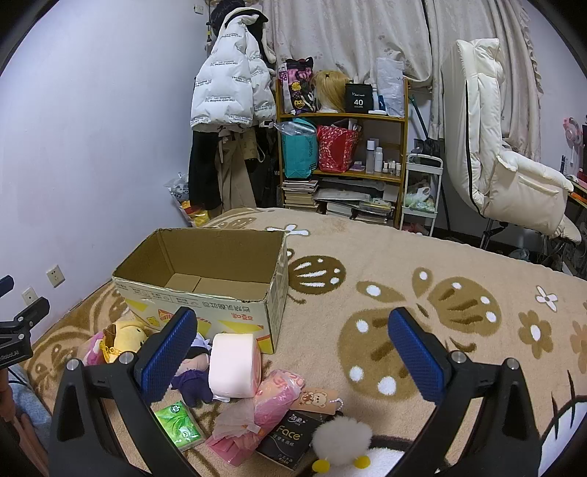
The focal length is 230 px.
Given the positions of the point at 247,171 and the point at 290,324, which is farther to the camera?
the point at 247,171

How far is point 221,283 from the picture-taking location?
0.405 m

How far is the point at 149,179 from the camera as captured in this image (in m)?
1.083

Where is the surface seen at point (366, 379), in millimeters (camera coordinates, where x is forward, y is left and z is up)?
(240, -94, -174)

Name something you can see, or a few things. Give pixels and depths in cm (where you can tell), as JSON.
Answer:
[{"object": "white chair", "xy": [506, 173]}, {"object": "white duck plush", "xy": [341, 440]}, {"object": "shelf", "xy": [367, 175], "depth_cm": 112.1}, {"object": "pink roll cushion", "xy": [235, 367], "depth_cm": 21.7}, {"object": "yellow plush pouch", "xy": [125, 338], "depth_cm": 21.9}, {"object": "purple doll", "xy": [191, 382], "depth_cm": 21.3}]

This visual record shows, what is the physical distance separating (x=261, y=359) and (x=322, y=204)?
112.8cm

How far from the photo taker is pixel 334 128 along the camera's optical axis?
1055 mm

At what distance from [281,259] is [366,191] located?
106.4 centimetres

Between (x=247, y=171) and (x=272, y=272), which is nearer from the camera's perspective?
(x=272, y=272)

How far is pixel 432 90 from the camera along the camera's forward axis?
2.859ft

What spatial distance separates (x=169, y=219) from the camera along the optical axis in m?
1.280

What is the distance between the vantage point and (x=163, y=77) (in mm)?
919

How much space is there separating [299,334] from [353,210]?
105.4 centimetres

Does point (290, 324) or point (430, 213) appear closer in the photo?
point (290, 324)

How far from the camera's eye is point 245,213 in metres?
0.734

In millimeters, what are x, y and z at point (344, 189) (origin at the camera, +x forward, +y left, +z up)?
(1250, -295, 310)

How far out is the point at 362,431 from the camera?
16.0 cm

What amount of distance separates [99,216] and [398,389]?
1338 millimetres
